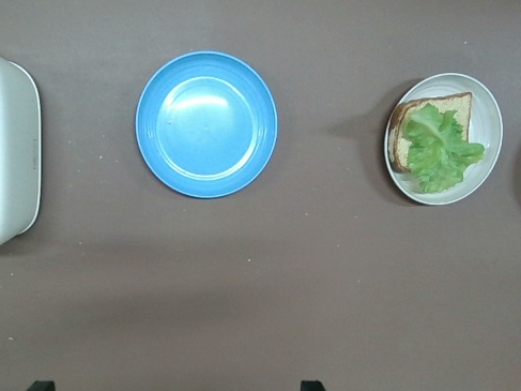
Input: Looking at the picture, what's the actual width of the blue plate located at (205, 115)? Report lengths in centimeters.
Output: 19.7
Input: Range to the blue plate located at (205, 115)? Report lengths in centimeters.
Output: 58.9
